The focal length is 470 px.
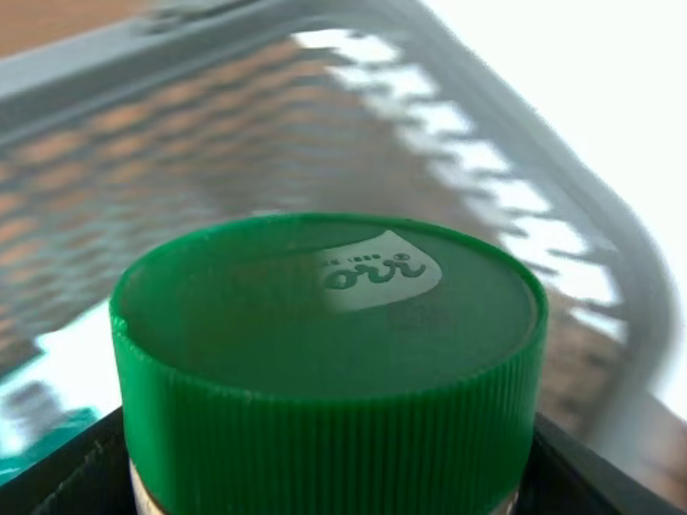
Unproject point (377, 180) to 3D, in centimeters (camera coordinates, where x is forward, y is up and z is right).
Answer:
(38.2, 6.2, 2.7)

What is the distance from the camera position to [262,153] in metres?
0.397

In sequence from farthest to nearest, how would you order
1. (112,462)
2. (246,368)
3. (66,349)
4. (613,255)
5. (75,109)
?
(66,349)
(613,255)
(75,109)
(112,462)
(246,368)

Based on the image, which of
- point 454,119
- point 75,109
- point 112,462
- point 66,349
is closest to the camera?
point 112,462

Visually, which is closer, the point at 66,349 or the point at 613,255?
the point at 613,255

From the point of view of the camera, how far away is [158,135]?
27.4 centimetres

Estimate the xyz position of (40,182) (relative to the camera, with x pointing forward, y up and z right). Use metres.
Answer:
(0.228, 0.039, -0.156)

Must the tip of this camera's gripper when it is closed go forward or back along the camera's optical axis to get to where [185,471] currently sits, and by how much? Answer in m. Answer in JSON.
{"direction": "back", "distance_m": 0.033}

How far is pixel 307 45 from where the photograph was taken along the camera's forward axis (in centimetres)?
32.4

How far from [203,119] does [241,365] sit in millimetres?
272

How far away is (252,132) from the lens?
359mm

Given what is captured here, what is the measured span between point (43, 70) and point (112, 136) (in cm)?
5.5

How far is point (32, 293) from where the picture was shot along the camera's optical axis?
0.971 feet

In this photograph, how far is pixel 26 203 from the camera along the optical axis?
23.2 centimetres

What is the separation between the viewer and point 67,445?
0.230 feet

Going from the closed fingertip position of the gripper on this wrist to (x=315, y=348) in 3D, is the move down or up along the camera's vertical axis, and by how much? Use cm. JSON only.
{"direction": "up", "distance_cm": 2.1}

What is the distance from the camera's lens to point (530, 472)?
0.080 meters

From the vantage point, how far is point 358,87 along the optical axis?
0.347 m

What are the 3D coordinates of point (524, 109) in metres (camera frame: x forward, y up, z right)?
(0.290, 0.091, 0.110)

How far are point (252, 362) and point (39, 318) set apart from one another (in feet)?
1.110

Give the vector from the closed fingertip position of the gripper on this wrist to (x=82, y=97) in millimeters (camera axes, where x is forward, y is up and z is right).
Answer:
(116, 109, -117)

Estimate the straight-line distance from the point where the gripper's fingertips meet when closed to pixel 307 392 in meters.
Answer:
0.042

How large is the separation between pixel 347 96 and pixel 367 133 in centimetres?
3.2

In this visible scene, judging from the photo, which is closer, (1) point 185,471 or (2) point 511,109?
(1) point 185,471

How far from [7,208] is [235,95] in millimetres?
152

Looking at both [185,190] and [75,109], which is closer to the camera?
[75,109]

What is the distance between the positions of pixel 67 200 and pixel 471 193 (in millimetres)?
257
